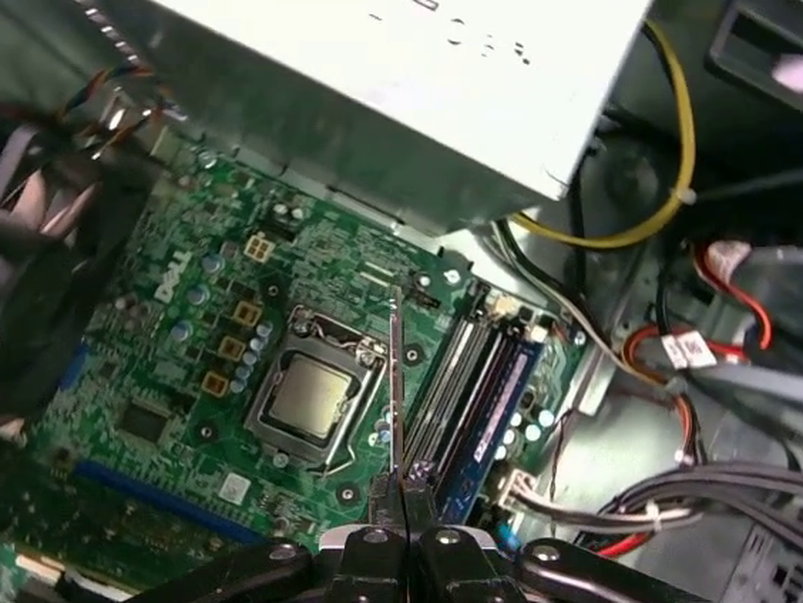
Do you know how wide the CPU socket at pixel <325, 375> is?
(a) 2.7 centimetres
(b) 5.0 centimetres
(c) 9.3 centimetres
(b)
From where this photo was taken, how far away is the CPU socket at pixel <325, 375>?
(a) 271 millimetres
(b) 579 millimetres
(a)
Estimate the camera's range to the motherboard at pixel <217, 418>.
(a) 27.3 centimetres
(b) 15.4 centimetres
(a)
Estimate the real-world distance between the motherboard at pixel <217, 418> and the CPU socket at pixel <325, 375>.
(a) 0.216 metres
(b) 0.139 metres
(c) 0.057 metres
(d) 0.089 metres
(c)
